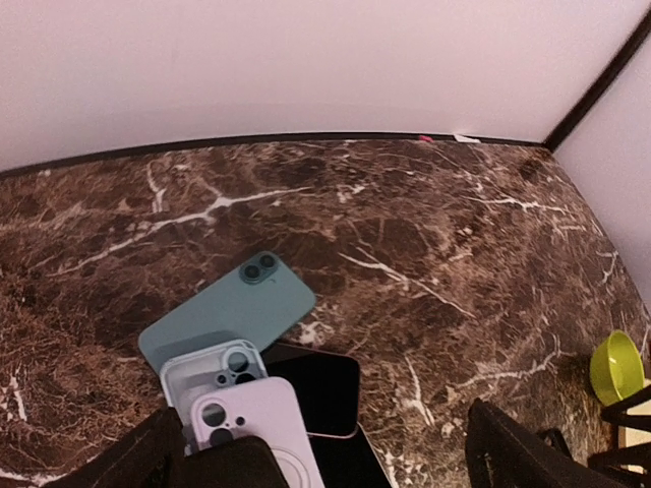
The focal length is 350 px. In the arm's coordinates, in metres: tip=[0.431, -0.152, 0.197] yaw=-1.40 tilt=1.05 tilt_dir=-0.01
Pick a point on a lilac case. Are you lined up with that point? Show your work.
Lilac case: pixel (258, 427)
Spot straight below the gripper: (263, 443)
Offset right in the picture ≈ -0.002 m
Offset up in the picture ≈ 0.012 m
Picture right, in the arm's axes = (cos(yaw), sin(yaw)) = (cos(-1.40), sin(-1.40)) = (0.170, -0.985)
Picture up, in the arm's axes = (-sin(yaw), cos(yaw)) = (0.985, 0.170)
Move = offset right · picture right + offset up · picture up = -0.002 · (0.170, -0.985) + 0.012 · (0.985, 0.170) = (0.011, 0.004) m
Target = tip + move = (0.431, -0.152) + (0.011, 0.004) = (0.442, -0.148) m
Length of the move = √(0.011² + 0.004²) = 0.012 m
Lined up (within 0.02 m)? 0.012 < 0.02, so yes
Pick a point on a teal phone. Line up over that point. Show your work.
Teal phone: pixel (228, 311)
Spot straight below the gripper: (263, 443)
Offset right in the picture ≈ -0.029 m
Offset up in the picture ≈ 0.103 m
Picture right, in the arm's axes = (cos(yaw), sin(yaw)) = (cos(-1.40), sin(-1.40)) = (0.170, -0.985)
Picture up, in the arm's axes = (-sin(yaw), cos(yaw)) = (0.985, 0.170)
Move = offset right · picture right + offset up · picture up = -0.029 · (0.170, -0.985) + 0.103 · (0.985, 0.170) = (0.097, 0.046) m
Target = tip + move = (0.431, -0.152) + (0.097, 0.046) = (0.528, -0.106) m
Length of the move = √(0.097² + 0.046²) = 0.107 m
Already lined up (within 0.02 m)? 0.107 ≥ 0.02, so no
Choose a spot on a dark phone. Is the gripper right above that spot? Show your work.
Dark phone: pixel (322, 391)
Spot straight below the gripper: (263, 443)
Offset right in the picture ≈ 0.050 m
Offset up in the picture ≈ 0.044 m
Picture right, in the arm's axes = (cos(yaw), sin(yaw)) = (cos(-1.40), sin(-1.40)) = (0.170, -0.985)
Picture up, in the arm's axes = (-sin(yaw), cos(yaw)) = (0.985, 0.170)
Move = offset right · picture right + offset up · picture up = 0.050 · (0.170, -0.985) + 0.044 · (0.985, 0.170) = (0.052, -0.042) m
Target = tip + move = (0.431, -0.152) + (0.052, -0.042) = (0.483, -0.194) m
Length of the move = √(0.052² + (-0.042)²) = 0.067 m
Lined up (within 0.02 m)? 0.067 ≥ 0.02, so no
